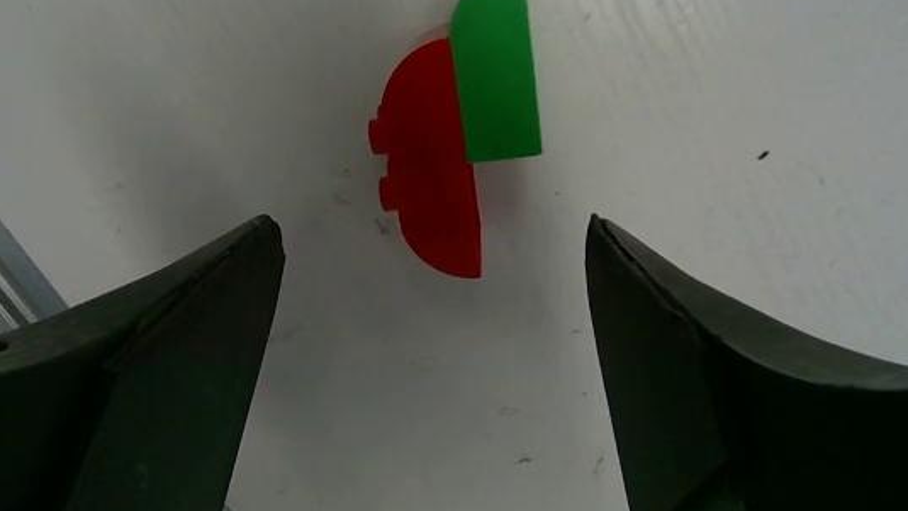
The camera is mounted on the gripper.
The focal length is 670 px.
how far from the red lego at [428, 167] are the gripper tips right now
Answer in centimeters. Roughly is fine.

2 cm

From the wrist camera view, how far is the green lego at [498, 72] from the fingertips?
(1) 12 cm (2) 2 cm (3) 7 cm (4) 4 cm

4

